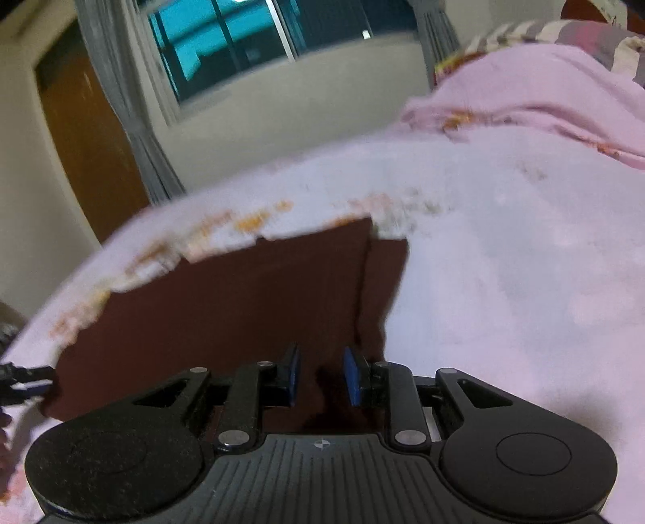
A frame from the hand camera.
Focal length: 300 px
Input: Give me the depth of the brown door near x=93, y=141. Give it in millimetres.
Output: 1593
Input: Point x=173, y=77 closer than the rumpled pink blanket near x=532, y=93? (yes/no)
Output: no
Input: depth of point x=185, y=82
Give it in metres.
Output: 1.495
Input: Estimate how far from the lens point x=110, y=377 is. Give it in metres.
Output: 0.221
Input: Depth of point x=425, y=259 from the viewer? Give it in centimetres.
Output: 24.5
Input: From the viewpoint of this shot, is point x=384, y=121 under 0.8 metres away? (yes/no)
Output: no
